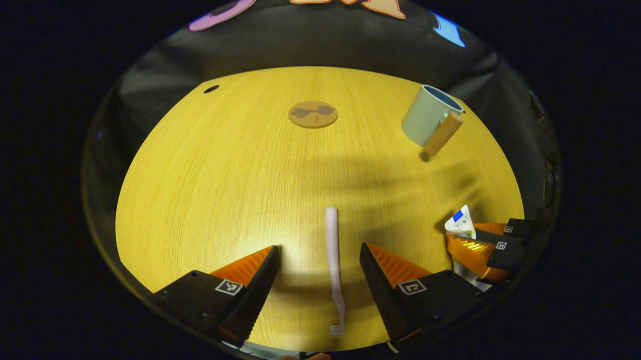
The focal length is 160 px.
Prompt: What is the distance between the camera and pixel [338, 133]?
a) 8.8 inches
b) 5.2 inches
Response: a)

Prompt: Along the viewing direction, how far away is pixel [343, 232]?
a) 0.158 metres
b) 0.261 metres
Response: a)

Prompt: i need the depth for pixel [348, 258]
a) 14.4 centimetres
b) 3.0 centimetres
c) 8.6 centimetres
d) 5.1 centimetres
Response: a)

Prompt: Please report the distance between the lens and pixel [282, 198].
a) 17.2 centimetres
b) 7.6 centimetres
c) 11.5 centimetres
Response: a)

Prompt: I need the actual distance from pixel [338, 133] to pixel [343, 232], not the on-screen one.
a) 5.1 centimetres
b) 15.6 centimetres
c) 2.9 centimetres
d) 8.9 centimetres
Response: b)

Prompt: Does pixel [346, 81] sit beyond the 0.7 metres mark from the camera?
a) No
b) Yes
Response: a)

